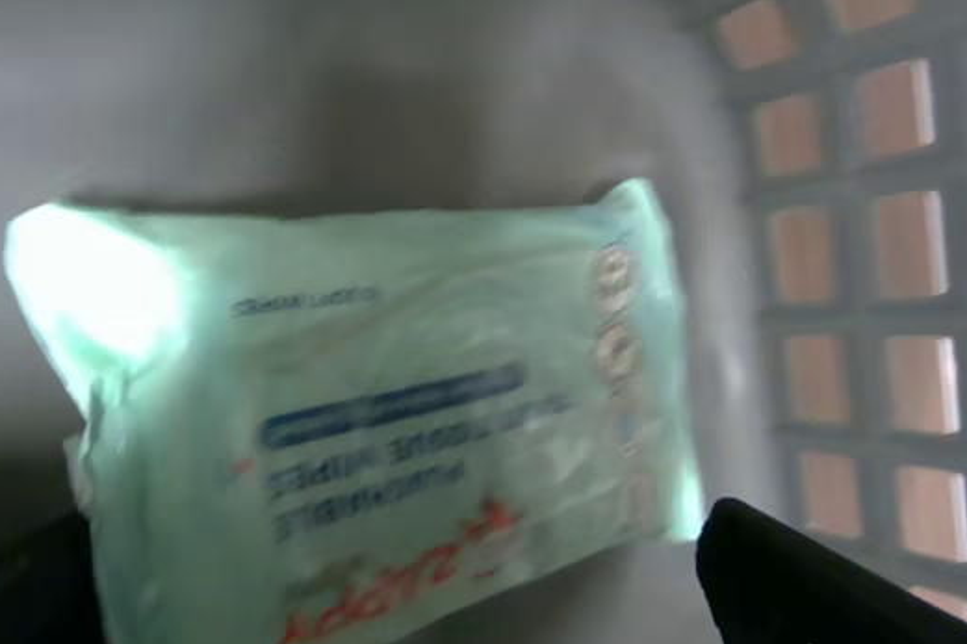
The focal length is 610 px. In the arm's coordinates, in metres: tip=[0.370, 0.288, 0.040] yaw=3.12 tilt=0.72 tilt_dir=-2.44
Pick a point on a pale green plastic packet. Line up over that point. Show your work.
Pale green plastic packet: at (377, 388)
Going straight down, the gripper lands at: (403, 530)
Offset right in the picture: about -0.005 m
Offset up in the picture: about 0.023 m
Picture right, in the arm's axes = (cos(yaw), sin(yaw)) = (cos(3.12), sin(3.12)) = (-1.000, 0.022)
Picture up, in the arm's axes = (-sin(yaw), cos(yaw)) = (-0.022, -1.000)
Move = offset right * picture right + offset up * picture up = -0.005 * (-1.000, 0.022) + 0.023 * (-0.022, -1.000) = (0.004, -0.023) m
Goal = tip + move = (0.370, 0.288) + (0.004, -0.023) = (0.374, 0.265) m
Length of the move = sqrt(0.004^2 + (-0.023)^2) = 0.023 m
Lined up before the move (within 0.02 m)? 0.023 >= 0.02, so no
